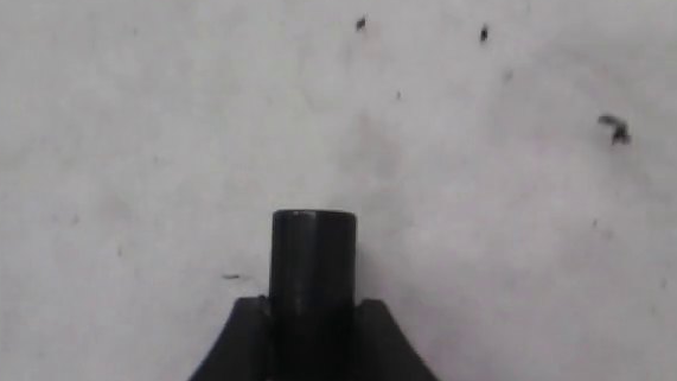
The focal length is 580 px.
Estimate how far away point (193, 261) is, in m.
0.144
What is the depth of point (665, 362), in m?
0.131
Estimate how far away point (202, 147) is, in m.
0.144
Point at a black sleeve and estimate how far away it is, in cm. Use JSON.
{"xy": [312, 264], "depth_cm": 11.4}
